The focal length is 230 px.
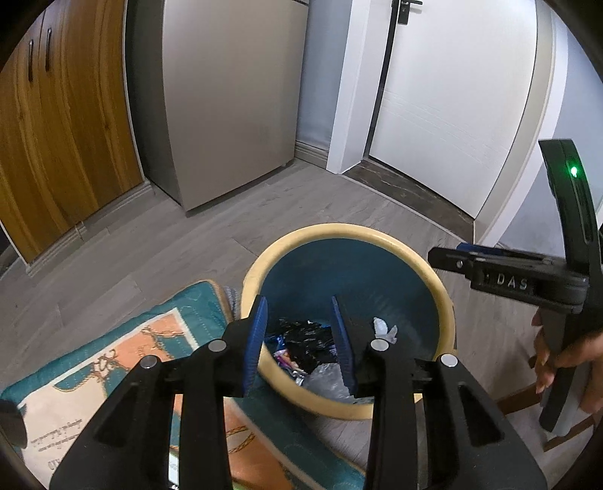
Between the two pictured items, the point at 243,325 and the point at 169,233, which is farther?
the point at 169,233

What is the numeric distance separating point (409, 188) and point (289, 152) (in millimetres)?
595

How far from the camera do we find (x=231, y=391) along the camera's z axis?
0.219ft

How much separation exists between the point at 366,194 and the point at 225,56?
73.5 centimetres

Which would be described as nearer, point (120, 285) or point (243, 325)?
point (243, 325)

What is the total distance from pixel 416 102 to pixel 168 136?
3.491ft

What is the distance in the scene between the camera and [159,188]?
820mm

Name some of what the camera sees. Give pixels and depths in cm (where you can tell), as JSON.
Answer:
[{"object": "white scrap", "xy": [384, 328], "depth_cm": 36.2}, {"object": "wooden chair leg", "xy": [523, 400]}, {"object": "grey fridge", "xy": [226, 94], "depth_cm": 55.5}, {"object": "white door", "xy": [452, 94], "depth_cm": 70.1}, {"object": "wooden cabinet", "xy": [56, 132]}]

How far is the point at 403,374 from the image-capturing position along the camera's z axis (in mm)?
60

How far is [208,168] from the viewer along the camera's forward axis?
0.67m

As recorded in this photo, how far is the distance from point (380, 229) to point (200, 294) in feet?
2.13

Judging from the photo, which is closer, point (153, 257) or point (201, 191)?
point (153, 257)

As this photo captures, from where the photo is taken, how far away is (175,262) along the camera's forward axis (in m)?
0.58

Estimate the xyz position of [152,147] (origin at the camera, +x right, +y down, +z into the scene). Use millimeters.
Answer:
(-489, -333, 609)

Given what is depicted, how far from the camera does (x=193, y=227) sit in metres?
0.68

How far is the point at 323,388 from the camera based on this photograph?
28.5 cm

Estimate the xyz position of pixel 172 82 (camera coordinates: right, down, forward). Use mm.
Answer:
(-318, -413, 407)

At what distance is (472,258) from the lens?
13.3 cm
